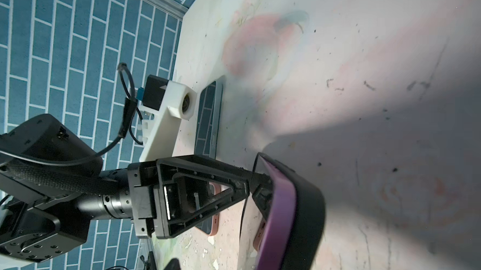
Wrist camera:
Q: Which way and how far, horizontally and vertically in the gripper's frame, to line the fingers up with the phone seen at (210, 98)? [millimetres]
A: Left 20 millimetres, up 37 millimetres
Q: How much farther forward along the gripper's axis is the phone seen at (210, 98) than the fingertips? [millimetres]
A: 267 millimetres
